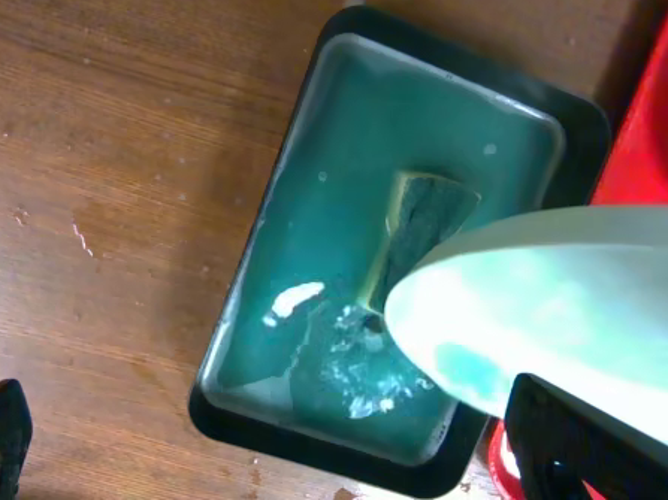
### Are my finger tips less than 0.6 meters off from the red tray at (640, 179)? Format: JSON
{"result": true}

